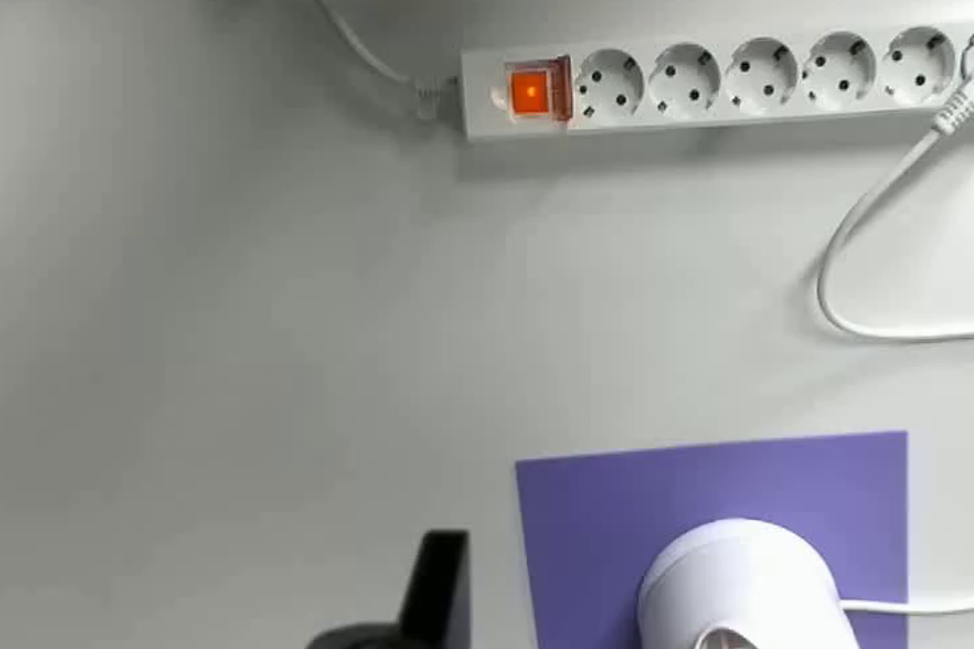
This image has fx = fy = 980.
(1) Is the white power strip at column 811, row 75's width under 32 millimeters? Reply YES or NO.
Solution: NO
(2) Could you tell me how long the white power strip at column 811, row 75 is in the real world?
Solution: 277 millimeters or so.
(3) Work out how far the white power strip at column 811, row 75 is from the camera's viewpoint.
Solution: It's 550 millimeters away.
